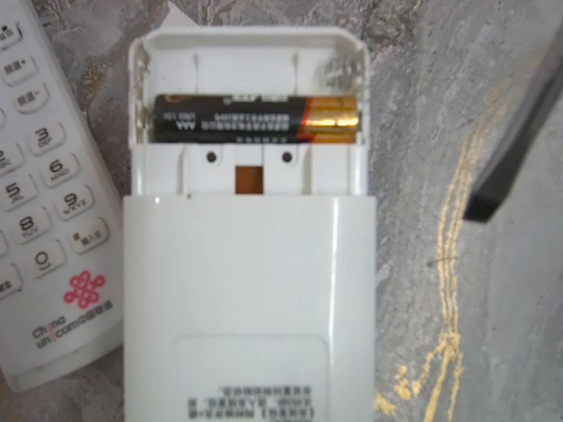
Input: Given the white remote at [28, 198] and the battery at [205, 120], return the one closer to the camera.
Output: The battery.
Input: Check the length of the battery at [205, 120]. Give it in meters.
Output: Roughly 0.044 m.
